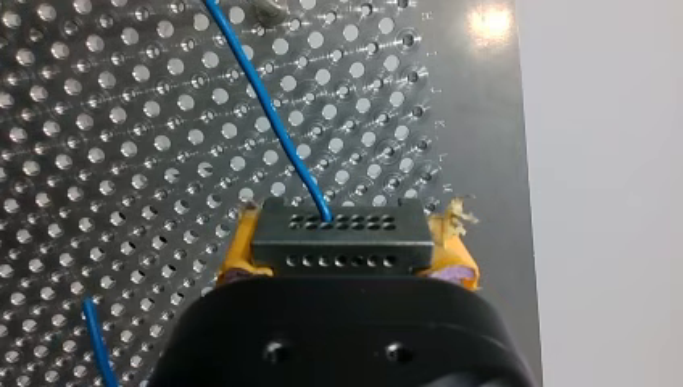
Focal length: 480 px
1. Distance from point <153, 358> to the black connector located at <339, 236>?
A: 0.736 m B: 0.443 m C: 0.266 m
C
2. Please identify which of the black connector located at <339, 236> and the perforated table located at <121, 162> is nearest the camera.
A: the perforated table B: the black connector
B
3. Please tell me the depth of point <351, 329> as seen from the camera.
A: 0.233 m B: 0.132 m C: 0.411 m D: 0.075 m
D
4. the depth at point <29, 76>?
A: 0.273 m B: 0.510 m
A
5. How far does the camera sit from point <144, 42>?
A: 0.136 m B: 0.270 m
B
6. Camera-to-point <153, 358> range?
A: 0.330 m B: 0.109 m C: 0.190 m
A
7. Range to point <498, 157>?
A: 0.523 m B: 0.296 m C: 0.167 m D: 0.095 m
B
